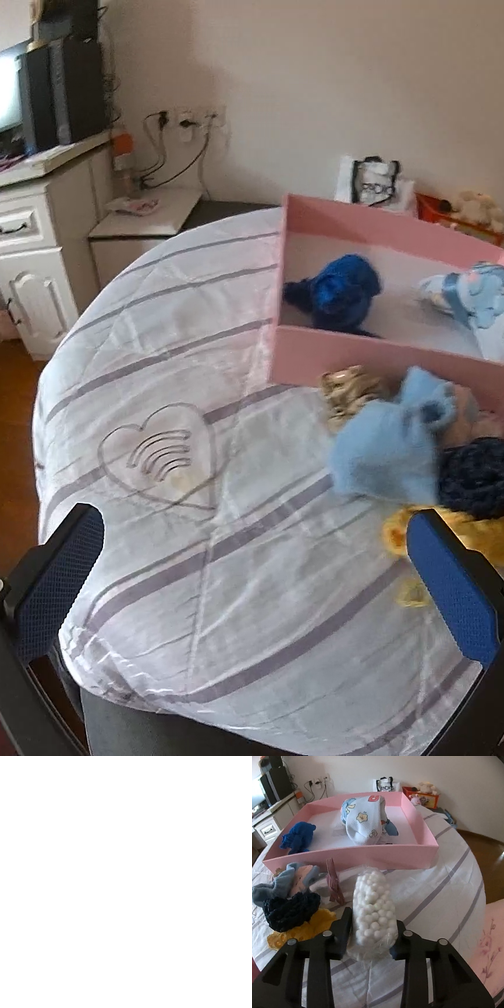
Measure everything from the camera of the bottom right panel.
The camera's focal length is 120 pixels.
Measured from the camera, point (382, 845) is 0.134 m away.
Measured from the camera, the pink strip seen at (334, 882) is 0.127 m away.
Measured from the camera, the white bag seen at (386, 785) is 0.859 m away.
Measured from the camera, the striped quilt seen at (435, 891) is 0.151 m away.
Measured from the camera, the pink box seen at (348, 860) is 0.153 m away.
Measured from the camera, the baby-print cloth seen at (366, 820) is 0.135 m away.
